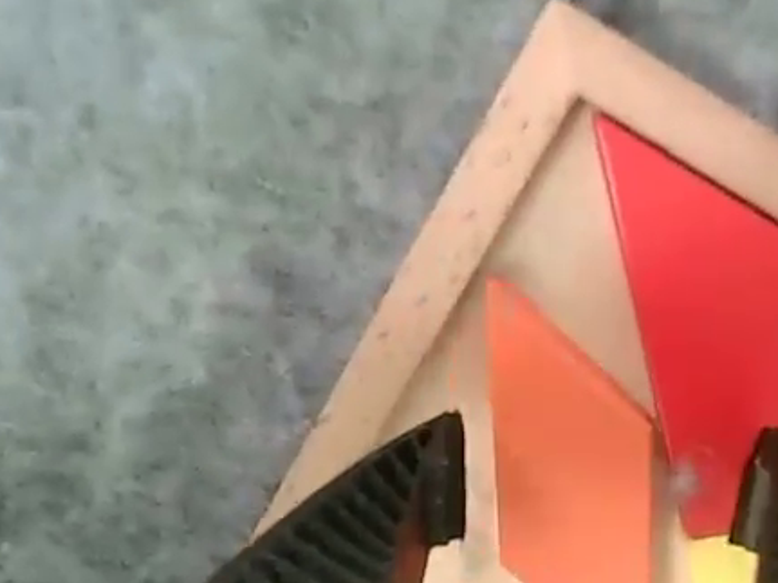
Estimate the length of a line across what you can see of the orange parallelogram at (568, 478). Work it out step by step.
True size ≈ 2.6 cm
Edges: (495, 484), (651, 473)
Apparent size = √((651 - 495)² + (484 - 473)²) = 156 px
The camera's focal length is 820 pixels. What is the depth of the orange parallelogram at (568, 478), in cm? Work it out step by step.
Distance from the camera = focal length × true size / apparent size = 820 × 2.6 / 156 = 13.7 cm
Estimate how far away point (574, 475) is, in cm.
13.2
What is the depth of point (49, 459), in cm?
14.8
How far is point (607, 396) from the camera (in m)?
0.13
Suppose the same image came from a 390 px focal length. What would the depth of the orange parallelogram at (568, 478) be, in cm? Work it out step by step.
Distance from the camera = focal length × true size / apparent size = 390 × 2.6 / 156 = 6.5 cm
